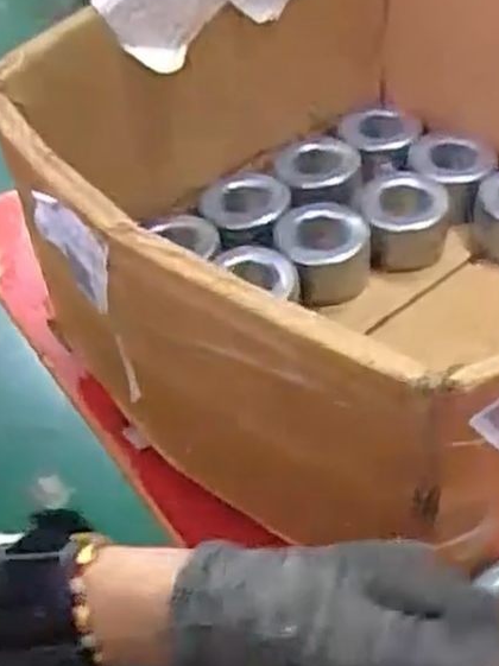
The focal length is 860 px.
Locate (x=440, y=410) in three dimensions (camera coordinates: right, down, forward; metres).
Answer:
(0.071, 0.029, 0.316)

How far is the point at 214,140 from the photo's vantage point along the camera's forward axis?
0.625 m

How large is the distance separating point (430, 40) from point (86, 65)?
0.828 feet

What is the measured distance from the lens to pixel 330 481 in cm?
37.2

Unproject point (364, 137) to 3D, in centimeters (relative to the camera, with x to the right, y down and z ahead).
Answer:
(8.6, -13.9, 66.3)

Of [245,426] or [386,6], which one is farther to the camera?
[386,6]

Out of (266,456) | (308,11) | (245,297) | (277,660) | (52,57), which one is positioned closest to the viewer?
(277,660)

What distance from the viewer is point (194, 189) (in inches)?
25.44

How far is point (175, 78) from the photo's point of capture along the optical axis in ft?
1.877

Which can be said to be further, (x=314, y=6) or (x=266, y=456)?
(x=314, y=6)

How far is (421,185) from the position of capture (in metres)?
0.610

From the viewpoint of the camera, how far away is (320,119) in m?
0.667

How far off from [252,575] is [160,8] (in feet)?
1.237

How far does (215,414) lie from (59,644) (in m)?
0.137

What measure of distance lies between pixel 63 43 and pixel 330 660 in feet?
1.316

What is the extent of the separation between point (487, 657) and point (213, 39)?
442 millimetres

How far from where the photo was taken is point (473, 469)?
1.127ft

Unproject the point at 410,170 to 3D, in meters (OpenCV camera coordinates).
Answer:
(0.114, -0.110, 0.626)

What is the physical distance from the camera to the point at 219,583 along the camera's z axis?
0.281 metres

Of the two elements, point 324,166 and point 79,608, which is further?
point 324,166

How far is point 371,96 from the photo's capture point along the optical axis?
680 mm

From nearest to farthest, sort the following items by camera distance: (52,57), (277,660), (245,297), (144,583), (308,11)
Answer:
(277,660), (144,583), (245,297), (52,57), (308,11)

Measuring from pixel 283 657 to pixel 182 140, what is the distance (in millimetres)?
418
